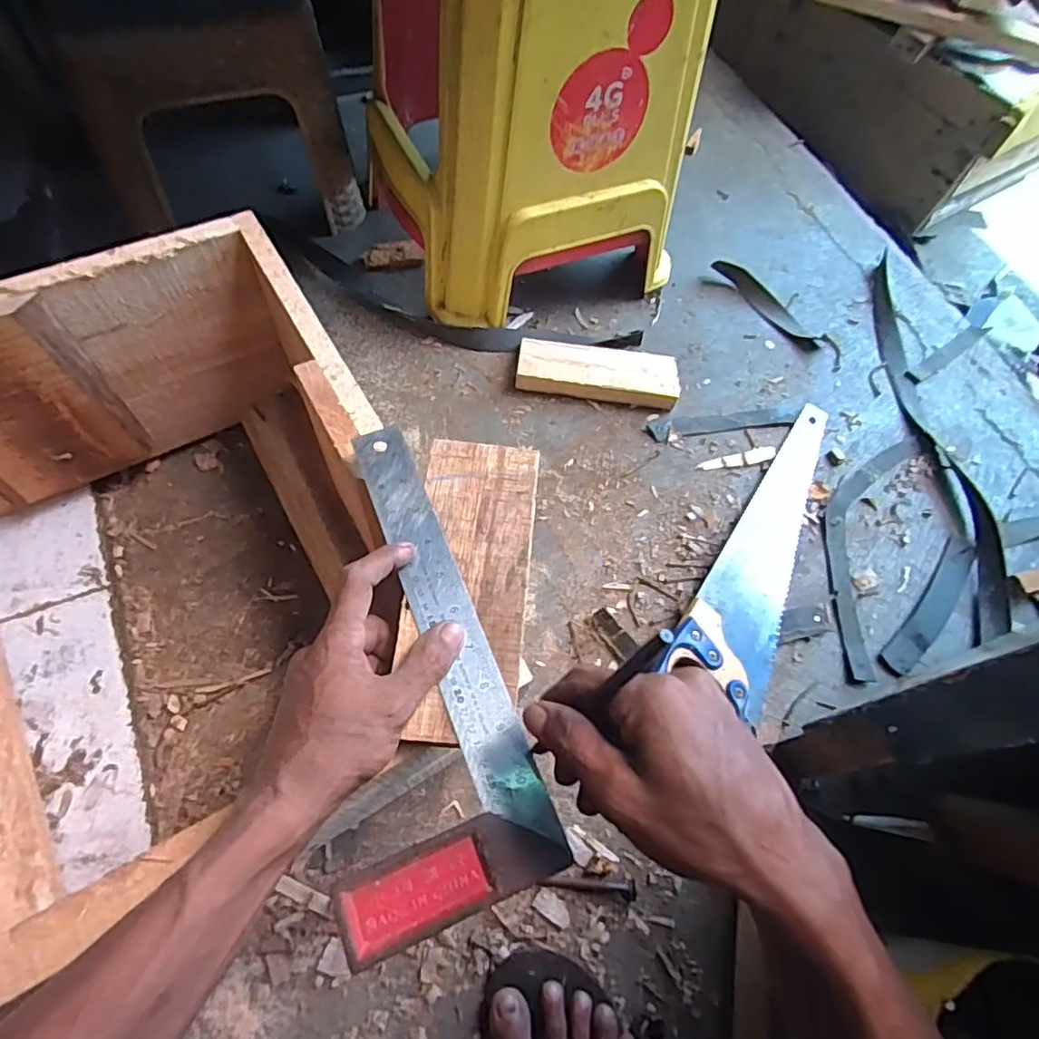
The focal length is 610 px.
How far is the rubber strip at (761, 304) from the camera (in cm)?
90.8
